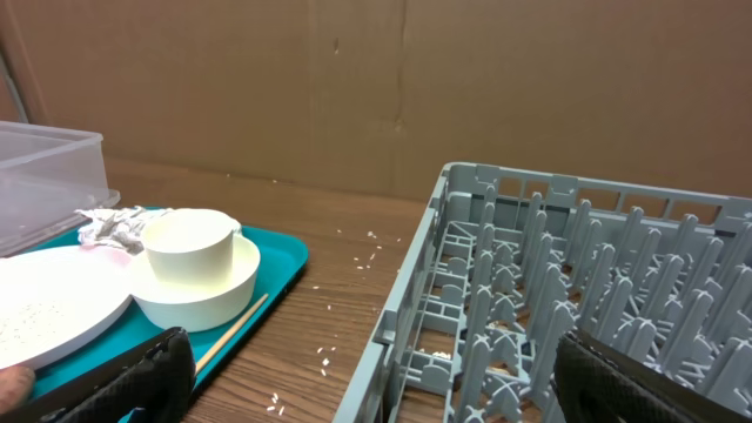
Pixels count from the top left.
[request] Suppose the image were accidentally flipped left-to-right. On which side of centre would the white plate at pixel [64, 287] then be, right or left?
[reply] Right
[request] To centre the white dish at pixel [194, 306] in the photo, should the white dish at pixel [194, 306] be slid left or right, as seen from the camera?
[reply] Right
